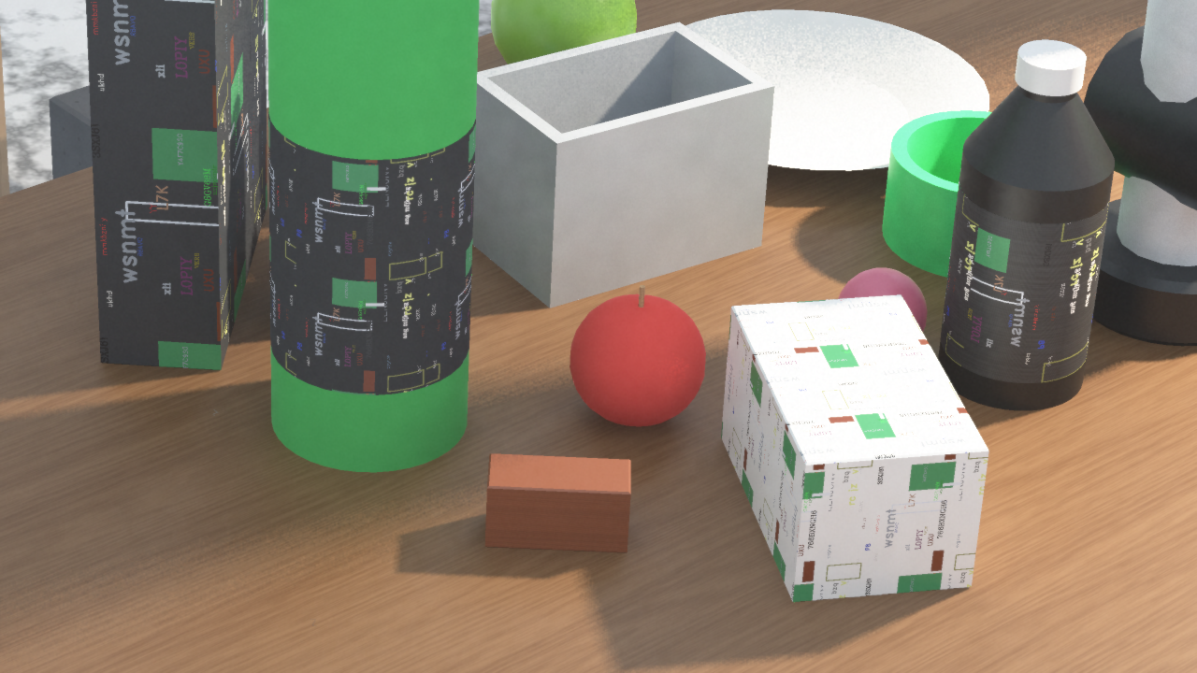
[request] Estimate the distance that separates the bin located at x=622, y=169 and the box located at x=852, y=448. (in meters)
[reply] 0.26
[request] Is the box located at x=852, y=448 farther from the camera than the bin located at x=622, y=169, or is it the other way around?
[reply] bin
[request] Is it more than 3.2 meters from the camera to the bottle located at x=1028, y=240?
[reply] No
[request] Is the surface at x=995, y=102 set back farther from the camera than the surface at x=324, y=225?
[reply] Yes
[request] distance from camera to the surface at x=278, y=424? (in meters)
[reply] 1.41
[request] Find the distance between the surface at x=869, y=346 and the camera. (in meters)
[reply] 1.37
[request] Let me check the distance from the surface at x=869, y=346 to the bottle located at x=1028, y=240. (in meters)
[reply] 0.10
